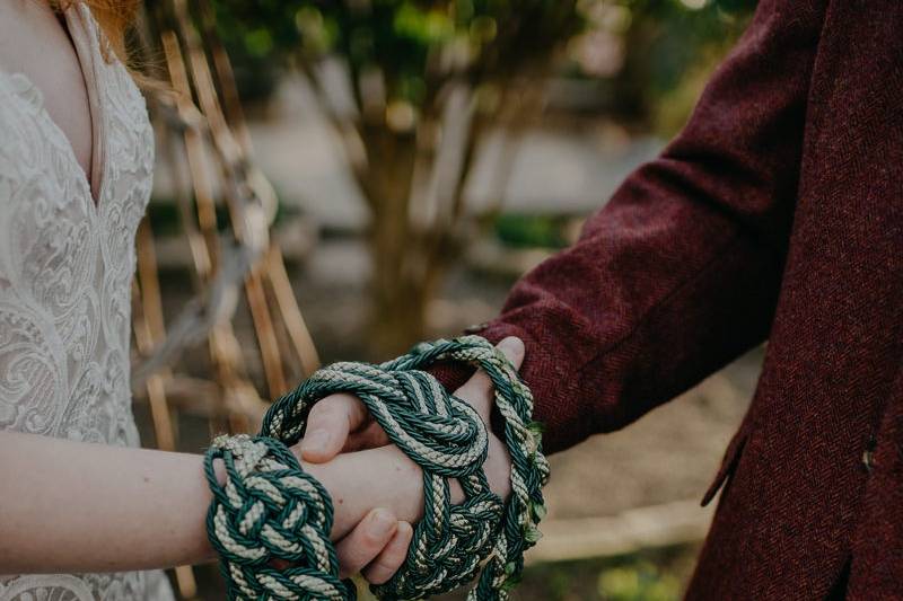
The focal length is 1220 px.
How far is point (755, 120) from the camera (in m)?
0.91
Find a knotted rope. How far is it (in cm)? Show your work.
Position in the image: (438, 458)
Edge pixels: (211, 512), (540, 451)
Span in pixels = √((540 − 211)² + (512 − 451)²) = 335 px
Real span ≈ 23.0 cm
Distance = focal length × real span / span in pixels = 1220 × 23.0 / 335 = 83.8 cm
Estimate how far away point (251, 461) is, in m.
0.78
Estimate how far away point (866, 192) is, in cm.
80.3
